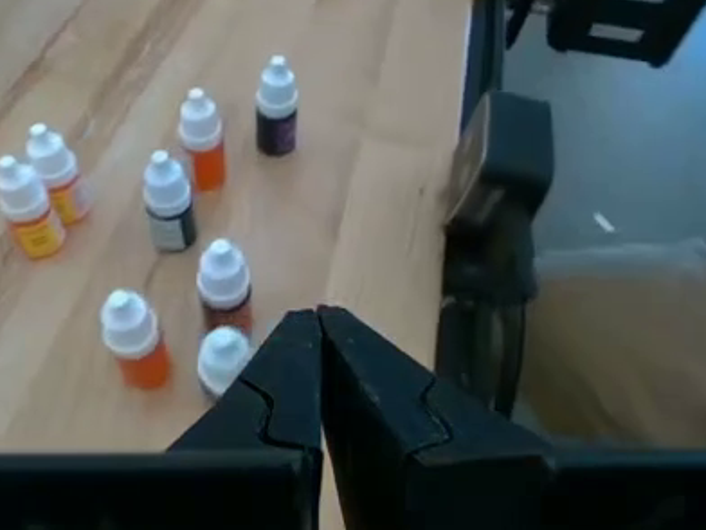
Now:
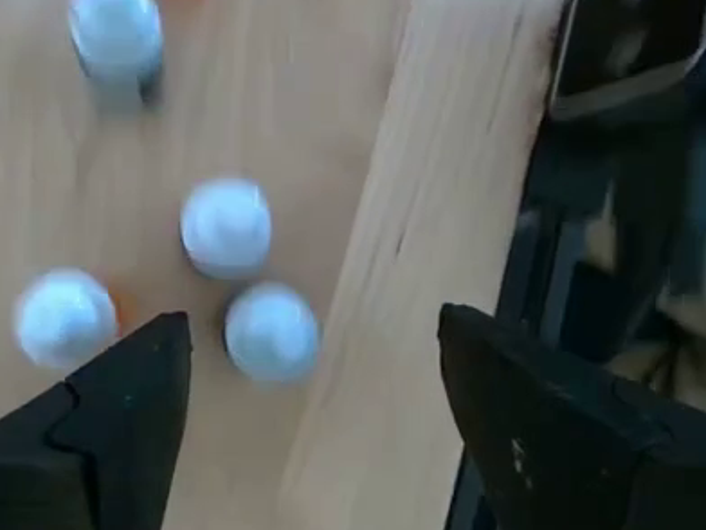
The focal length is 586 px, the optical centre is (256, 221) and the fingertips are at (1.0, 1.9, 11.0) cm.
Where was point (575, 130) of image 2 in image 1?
[462, 232]
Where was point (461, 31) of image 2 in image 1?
[384, 196]
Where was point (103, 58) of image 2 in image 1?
[159, 202]
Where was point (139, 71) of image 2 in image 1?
[178, 211]
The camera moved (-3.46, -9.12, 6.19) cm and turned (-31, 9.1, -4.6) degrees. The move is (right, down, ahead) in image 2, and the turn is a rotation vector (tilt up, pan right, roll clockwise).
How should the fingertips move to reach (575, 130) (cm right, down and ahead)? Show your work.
Match in image 1: (462, 232)
Lens distortion: small
Without the rotation = (462, 232) rotated by (31, -9.1, 4.6) degrees = (393, -93)
Disparity in y = -93 - 130 = -223 px
Pixels from centre = -93 - 221 = -314 px
Depth = (focal length × move down - pixels from centre × move ahead) / disparity = (586 × (-9.12) - (-314) × 6.19) / (-223) = (-5344.32 - (-1943.66)) / (-223) = -3400.66 / (-223) = 15.2 cm
Right of the camera = (x - centre x) × depth / focal length = (575 - 256) × 15.2 / 586 = 8.3 cm
Down from the camera = (y - centre y) × depth / focal length = (130 - 221) × 15.2 / 586 = -2.4 cm
From the fingertips = (right, down, depth) - fingertips = (8.3, -2.4, 15.2) - (1.0, 1.9, 11.0) = (7.3, -4.3, 4.2) cm
Between the fingers? no
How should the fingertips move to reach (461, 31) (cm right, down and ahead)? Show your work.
Match in image 1: (384, 196)
Lens distortion: small
Without the rotation = (384, 196) rotated by (31, -9.1, 4.6) degrees = (318, -152)
Disparity in y = -152 - 31 = -183 px
Pixels from centre = -152 - 221 = -373 px
Depth = (focal length × move down - pixels from centre × move ahead) / disparity = (586 × (-9.12) - (-373) × 6.19) / (-183) = (-5344.32 - (-2308.87)) / (-183) = -3035.45 / (-183) = 16.6 cm
Right of the camera = (x - centre x) × depth / focal length = (461 - 256) × 16.6 / 586 = 5.8 cm
Down from the camera = (y - centre y) × depth / focal length = (31 - 221) × 16.6 / 586 = -5.4 cm
From the fingertips = (right, down, depth) - fingertips = (5.8, -5.4, 16.6) - (1.0, 1.9, 11.0) = (4.8, -7.3, 5.6) cm
Between the fingers? no
